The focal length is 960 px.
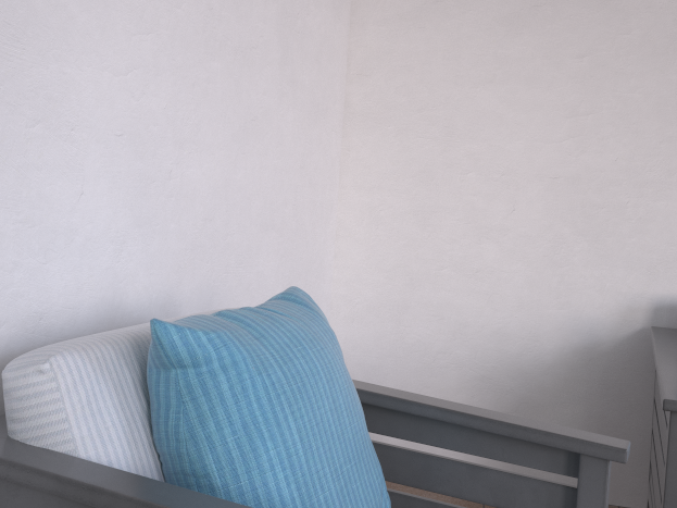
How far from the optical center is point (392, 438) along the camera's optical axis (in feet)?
10.2

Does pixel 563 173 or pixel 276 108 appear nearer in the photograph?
pixel 276 108

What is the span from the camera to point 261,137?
7.89 ft

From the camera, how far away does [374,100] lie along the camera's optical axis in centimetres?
307

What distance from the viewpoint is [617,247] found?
9.48 feet

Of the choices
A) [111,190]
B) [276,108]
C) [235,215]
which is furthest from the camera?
[276,108]

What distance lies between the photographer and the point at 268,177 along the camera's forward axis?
248cm

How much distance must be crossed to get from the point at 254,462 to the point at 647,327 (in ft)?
6.17

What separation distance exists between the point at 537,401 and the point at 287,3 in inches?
55.8

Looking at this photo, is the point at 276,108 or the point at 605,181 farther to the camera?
the point at 605,181

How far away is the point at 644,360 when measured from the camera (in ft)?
9.47

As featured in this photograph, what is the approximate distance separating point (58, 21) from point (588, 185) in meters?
1.85

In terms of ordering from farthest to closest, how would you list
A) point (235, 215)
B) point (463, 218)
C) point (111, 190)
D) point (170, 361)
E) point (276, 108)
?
point (463, 218)
point (276, 108)
point (235, 215)
point (111, 190)
point (170, 361)

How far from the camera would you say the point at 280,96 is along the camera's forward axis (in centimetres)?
251

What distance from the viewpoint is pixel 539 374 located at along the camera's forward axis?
2974 millimetres

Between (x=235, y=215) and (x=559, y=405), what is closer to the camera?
(x=235, y=215)

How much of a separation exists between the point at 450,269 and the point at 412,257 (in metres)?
0.13

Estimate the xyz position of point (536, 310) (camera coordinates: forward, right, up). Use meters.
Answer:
(2.97, 0.60, -0.17)

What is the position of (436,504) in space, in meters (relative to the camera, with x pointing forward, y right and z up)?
(1.80, 0.18, -0.46)

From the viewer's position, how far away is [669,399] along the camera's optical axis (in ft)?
6.78

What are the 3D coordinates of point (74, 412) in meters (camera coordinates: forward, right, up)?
(1.25, -0.34, -0.20)

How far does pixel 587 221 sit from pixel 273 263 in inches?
39.0

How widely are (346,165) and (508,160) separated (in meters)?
0.52
